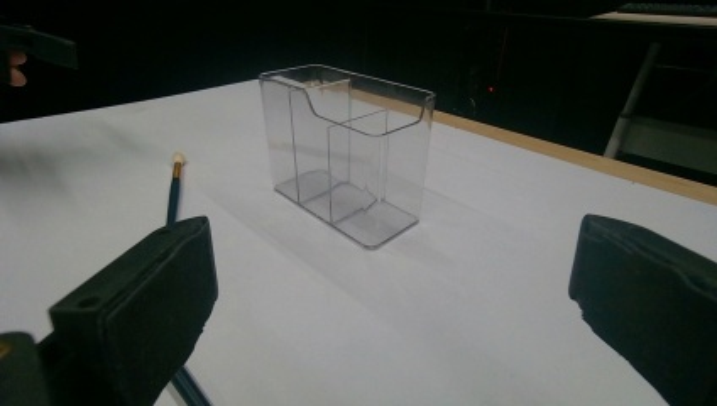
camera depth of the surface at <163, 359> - 6.5 centimeters
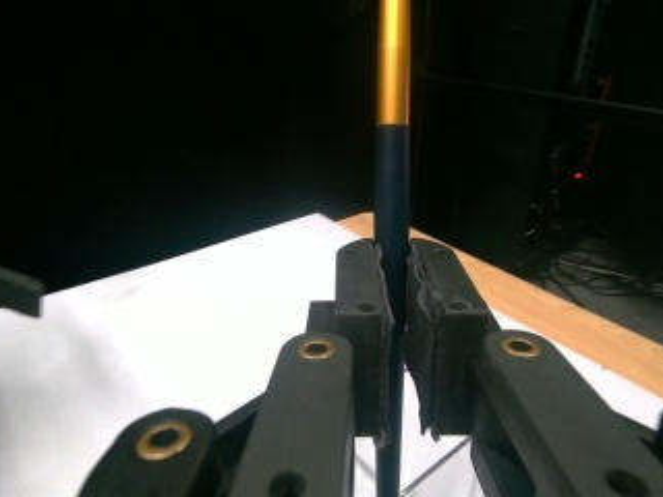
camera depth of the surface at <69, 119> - 66.5 centimeters
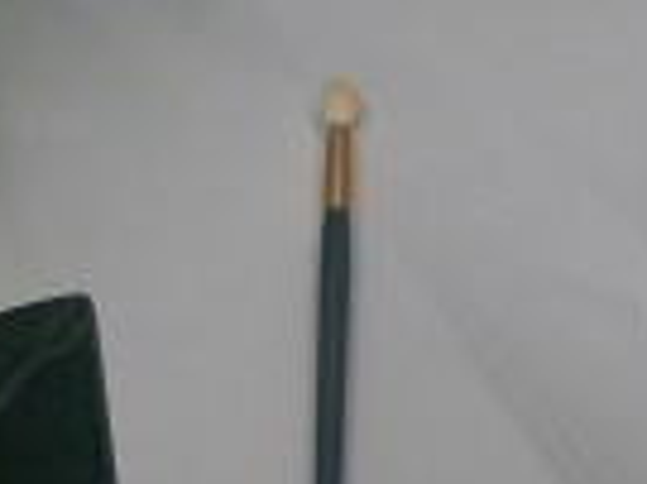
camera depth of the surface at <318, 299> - 27.6 centimeters
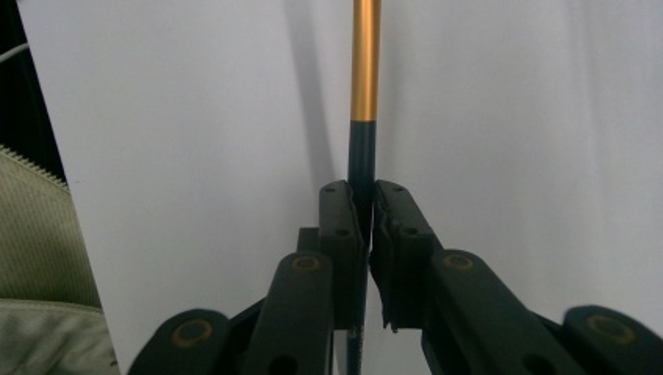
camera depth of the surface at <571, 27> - 12.3 centimeters
